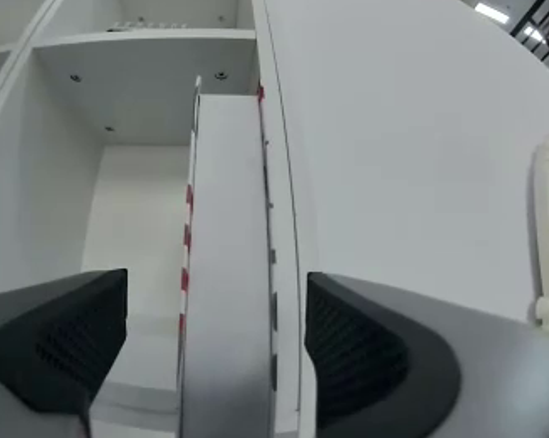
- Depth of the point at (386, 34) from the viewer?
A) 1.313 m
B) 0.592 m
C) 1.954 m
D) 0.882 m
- B
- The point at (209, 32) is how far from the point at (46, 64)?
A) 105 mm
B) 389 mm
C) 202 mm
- C
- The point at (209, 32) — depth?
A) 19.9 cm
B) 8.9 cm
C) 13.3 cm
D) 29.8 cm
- A
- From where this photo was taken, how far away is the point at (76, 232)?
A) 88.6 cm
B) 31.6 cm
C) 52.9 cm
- B
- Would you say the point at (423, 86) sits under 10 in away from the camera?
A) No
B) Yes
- A
